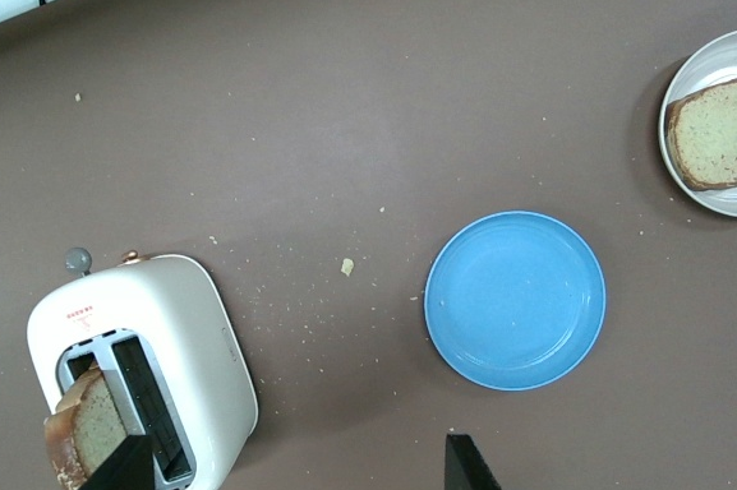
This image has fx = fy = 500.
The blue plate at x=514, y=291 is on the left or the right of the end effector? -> Right
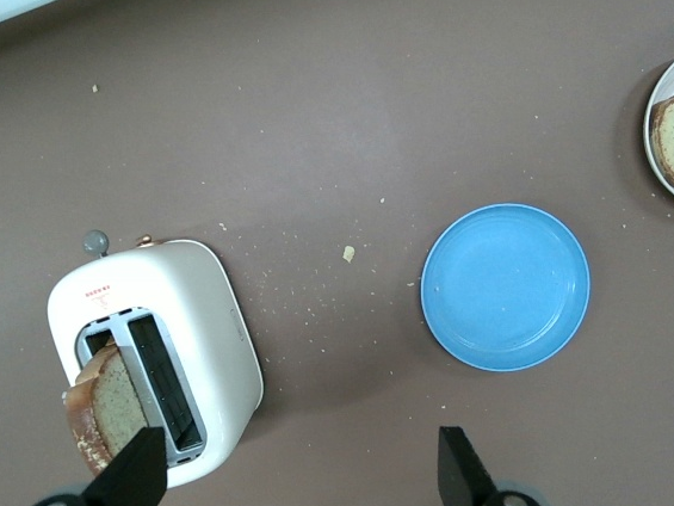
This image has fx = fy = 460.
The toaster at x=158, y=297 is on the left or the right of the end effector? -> Left
